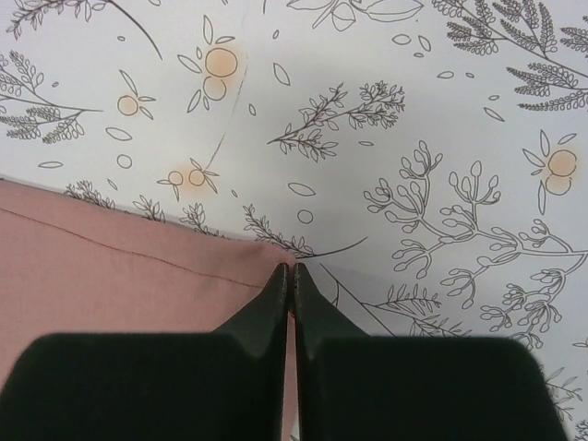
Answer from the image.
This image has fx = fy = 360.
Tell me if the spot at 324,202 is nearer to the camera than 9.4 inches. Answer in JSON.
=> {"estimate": true}
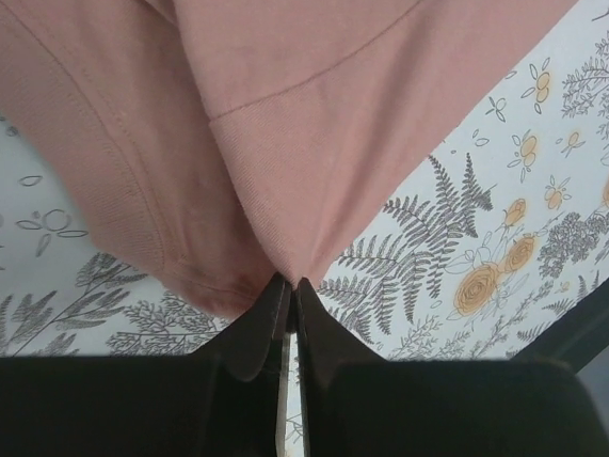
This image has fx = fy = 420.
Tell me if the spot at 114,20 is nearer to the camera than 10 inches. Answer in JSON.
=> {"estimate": true}
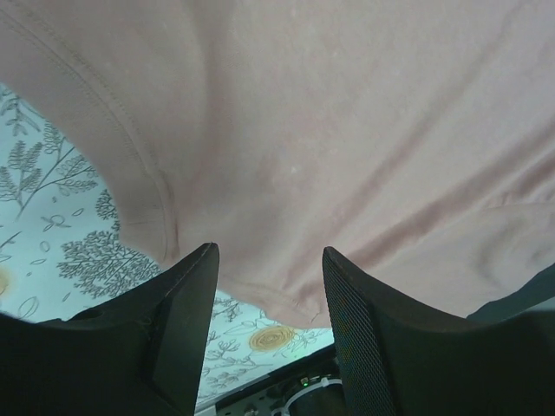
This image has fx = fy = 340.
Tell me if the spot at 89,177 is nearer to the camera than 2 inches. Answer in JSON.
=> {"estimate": false}
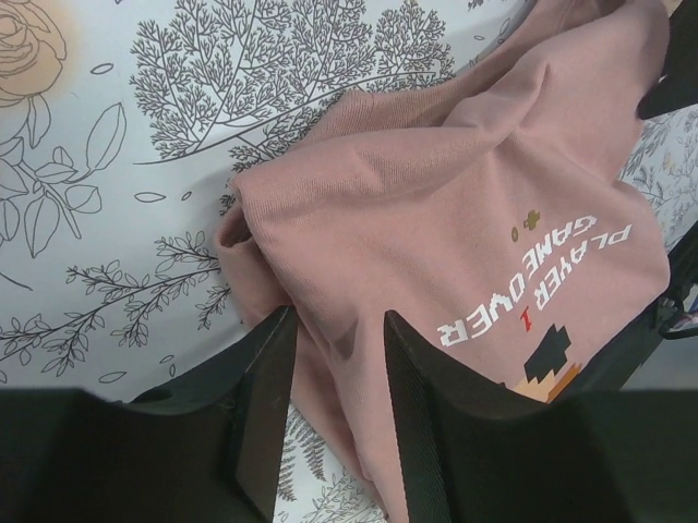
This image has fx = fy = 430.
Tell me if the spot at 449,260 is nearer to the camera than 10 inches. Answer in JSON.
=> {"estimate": true}
